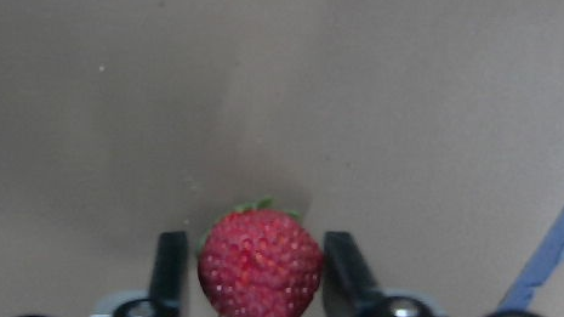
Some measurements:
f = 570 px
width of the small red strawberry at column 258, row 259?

30 mm, roughly.

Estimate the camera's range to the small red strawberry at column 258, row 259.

Maybe 133 mm.

